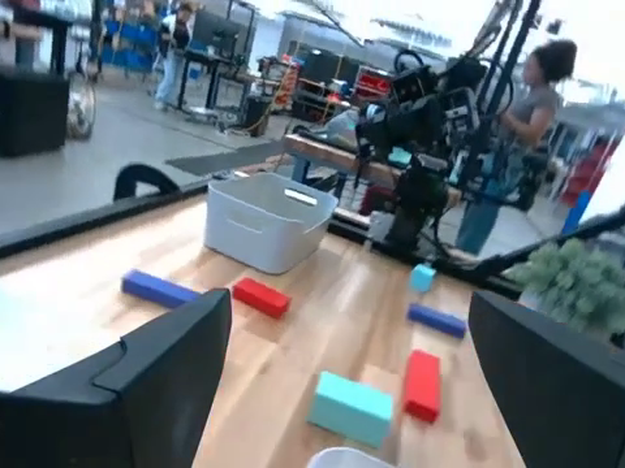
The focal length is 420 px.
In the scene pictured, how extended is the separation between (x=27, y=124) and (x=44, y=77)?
35.1 centimetres

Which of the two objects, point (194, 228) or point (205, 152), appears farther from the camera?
point (205, 152)

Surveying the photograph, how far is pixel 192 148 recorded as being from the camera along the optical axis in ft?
14.688

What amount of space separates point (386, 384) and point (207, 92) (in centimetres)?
518.6

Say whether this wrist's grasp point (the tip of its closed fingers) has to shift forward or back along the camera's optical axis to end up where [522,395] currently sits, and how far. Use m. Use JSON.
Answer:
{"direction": "back", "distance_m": 0.024}

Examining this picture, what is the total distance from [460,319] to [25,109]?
3.337 meters

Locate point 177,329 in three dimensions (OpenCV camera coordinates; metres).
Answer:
(-0.025, 0.018, 0.079)

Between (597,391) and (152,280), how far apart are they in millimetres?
423

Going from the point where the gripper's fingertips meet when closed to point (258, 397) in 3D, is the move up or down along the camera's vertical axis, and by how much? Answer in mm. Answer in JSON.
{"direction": "down", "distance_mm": 113}

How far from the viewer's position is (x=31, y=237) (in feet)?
1.473

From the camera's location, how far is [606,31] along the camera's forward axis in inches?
128.47

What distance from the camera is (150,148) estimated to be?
4107 millimetres

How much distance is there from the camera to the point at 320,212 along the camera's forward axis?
2.281 feet

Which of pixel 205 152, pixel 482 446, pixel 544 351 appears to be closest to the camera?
pixel 544 351

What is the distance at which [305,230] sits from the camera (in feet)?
1.824

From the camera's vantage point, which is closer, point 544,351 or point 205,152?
point 544,351

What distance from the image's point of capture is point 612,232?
26.05 inches

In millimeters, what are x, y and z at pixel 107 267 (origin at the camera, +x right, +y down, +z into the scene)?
(-222, 36, 459)

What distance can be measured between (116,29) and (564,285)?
5.313m

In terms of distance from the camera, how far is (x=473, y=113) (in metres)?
0.577

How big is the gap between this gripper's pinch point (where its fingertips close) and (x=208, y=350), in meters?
0.040

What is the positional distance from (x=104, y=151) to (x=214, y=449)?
12.821 feet

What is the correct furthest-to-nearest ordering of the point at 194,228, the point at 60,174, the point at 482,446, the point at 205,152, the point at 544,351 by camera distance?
1. the point at 205,152
2. the point at 60,174
3. the point at 194,228
4. the point at 482,446
5. the point at 544,351

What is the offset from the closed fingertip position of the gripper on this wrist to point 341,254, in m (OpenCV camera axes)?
(0.036, 0.013, 0.581)

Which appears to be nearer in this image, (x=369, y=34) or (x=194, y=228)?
(x=194, y=228)

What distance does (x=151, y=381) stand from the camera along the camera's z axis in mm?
64

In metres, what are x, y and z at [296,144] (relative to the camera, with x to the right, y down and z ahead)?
(-0.069, -0.384, 1.825)
